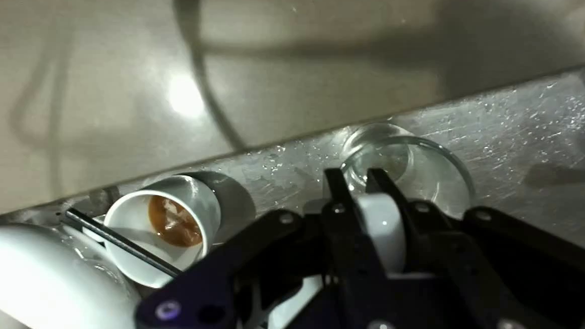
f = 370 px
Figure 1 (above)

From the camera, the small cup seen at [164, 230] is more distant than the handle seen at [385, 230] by 24cm.
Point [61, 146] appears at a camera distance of 17cm.
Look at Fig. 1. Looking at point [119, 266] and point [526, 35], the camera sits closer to point [526, 35].
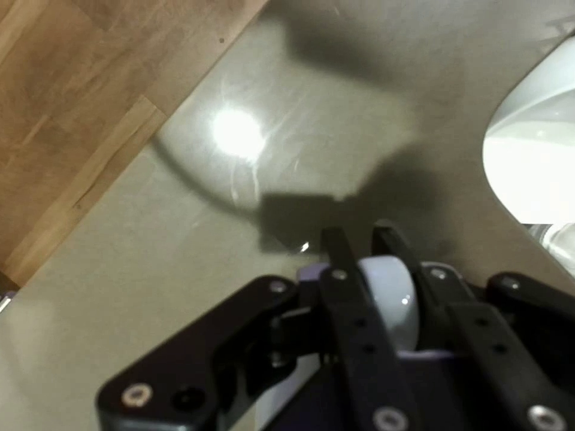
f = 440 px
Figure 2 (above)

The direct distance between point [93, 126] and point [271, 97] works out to 106cm.
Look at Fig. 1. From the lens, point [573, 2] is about 13cm away.
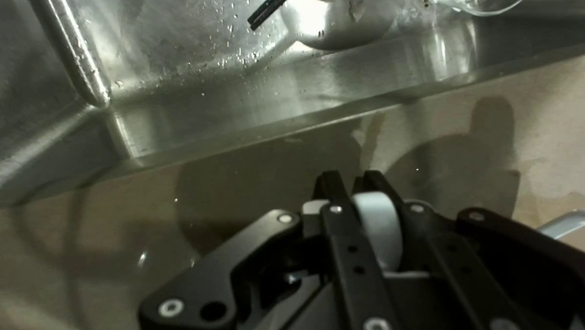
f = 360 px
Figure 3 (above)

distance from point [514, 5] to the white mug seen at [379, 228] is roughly 23cm
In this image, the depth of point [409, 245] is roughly 12cm.
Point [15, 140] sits 22cm from the camera.
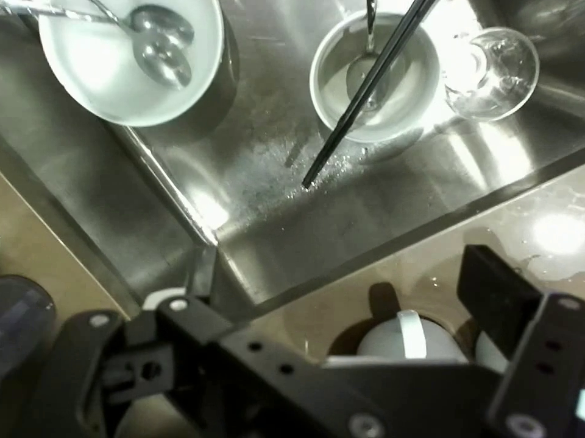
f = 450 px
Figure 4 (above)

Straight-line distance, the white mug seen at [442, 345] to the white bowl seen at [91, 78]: 38cm.
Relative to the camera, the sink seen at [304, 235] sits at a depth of 52cm.
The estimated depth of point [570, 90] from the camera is 36cm.
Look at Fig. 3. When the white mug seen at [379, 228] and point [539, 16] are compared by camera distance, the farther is point [539, 16].
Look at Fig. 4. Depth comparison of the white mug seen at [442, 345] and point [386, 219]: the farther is point [386, 219].
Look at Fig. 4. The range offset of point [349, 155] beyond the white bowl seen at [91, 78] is 7cm.
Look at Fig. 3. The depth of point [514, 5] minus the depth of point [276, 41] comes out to -7cm.
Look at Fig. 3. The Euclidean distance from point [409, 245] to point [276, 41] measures 26cm.
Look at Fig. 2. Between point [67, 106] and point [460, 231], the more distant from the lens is point [67, 106].
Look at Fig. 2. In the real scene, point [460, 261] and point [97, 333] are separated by 18cm, point to point.
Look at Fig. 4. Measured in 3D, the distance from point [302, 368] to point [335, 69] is 38cm.
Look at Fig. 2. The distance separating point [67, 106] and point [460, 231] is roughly 113cm.
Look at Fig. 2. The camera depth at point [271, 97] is 18cm.
